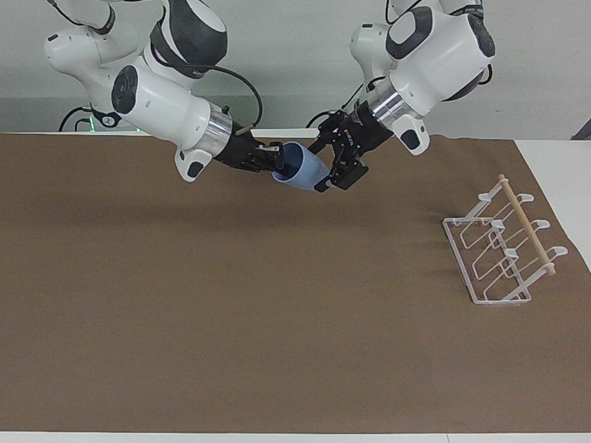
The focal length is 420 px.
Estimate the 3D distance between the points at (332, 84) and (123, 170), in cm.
111.7
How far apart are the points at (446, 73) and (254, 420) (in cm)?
67.9
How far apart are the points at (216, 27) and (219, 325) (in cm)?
59.1
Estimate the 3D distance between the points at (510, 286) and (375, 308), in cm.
32.6
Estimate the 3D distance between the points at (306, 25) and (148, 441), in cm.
150.8
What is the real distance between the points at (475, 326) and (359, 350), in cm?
26.8
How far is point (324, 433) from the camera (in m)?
0.78
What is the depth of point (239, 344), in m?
0.88
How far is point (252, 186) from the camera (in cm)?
113.3
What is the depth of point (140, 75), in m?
0.57
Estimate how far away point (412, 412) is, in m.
0.80
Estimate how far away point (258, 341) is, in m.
0.88
